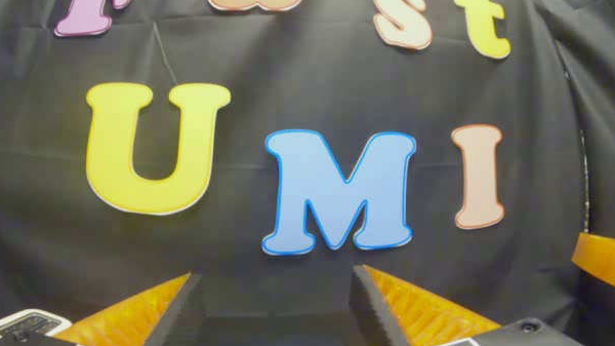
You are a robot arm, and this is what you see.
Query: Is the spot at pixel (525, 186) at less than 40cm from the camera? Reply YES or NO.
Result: NO
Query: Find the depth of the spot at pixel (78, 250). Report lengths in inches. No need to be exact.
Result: 24
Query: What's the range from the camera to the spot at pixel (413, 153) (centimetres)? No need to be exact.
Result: 80
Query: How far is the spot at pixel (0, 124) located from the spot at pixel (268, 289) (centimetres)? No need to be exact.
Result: 85
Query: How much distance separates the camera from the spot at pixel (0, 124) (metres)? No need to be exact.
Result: 0.58
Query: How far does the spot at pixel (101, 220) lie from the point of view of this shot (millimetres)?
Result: 637
